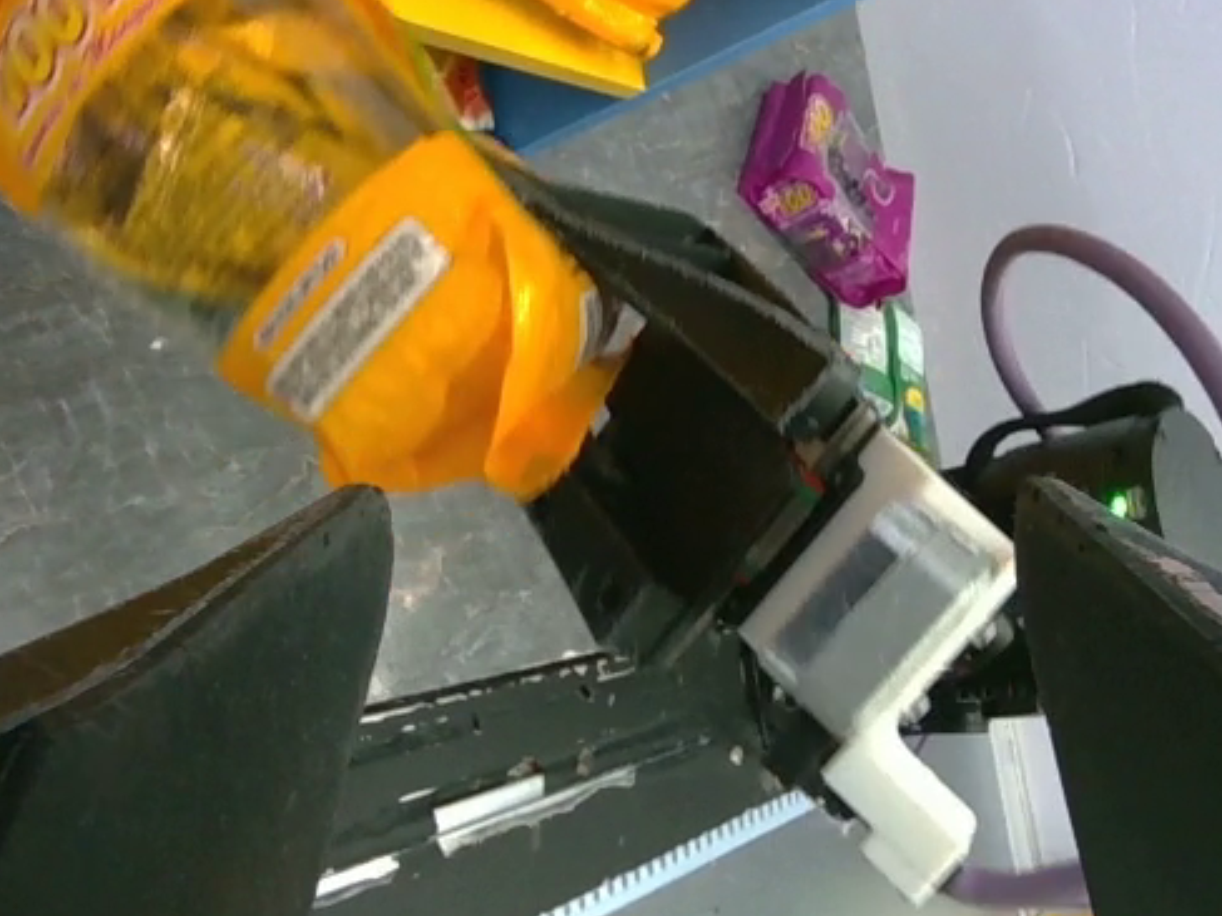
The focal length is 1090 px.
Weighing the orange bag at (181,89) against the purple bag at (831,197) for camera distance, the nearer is the orange bag.
